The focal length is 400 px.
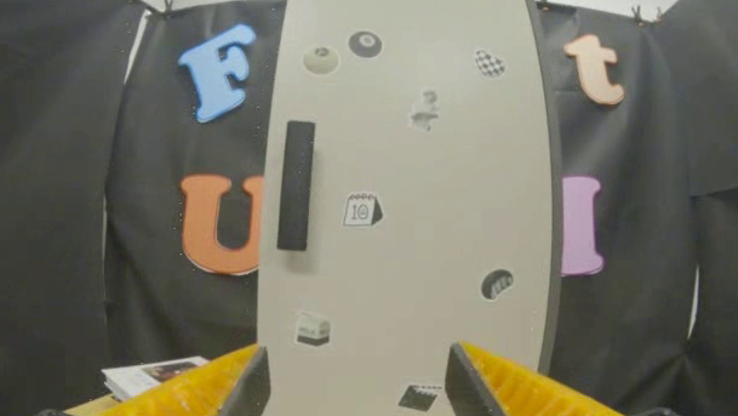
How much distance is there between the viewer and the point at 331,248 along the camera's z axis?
39.1cm

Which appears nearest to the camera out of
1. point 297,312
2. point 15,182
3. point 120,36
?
point 297,312

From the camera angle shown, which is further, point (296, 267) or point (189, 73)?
point (189, 73)

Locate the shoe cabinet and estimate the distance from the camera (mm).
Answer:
[410, 215], 412 mm

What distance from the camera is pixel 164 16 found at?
1.264m

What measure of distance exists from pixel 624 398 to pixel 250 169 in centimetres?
140.4

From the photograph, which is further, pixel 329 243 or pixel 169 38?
pixel 169 38

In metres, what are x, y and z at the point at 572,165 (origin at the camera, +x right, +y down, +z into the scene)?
(0.583, -0.138, 1.026)

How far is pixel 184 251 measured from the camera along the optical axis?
42.57 inches

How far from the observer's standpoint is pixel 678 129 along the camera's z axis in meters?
0.956

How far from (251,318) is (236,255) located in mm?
209

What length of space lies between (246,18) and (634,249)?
1.516 m

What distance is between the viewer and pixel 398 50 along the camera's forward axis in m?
0.428

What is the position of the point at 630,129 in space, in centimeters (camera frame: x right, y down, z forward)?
(79.5, -27.0, 99.2)

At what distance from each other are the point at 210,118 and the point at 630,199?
1314mm

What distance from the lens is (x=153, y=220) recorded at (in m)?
1.094

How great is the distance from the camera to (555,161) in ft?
1.505

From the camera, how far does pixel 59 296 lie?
875 millimetres
